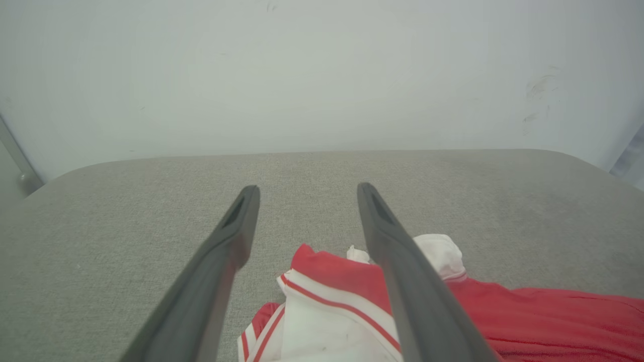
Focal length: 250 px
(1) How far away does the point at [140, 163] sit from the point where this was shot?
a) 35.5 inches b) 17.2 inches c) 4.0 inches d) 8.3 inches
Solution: b
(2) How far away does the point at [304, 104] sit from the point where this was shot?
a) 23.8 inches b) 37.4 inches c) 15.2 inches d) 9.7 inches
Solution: a
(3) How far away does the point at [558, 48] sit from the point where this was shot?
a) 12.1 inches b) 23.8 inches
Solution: b
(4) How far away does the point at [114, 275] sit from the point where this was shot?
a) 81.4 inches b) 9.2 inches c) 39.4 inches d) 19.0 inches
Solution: b
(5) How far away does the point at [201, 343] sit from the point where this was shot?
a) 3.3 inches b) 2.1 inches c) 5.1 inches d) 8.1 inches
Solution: b
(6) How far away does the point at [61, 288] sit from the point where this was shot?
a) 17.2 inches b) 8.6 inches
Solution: b
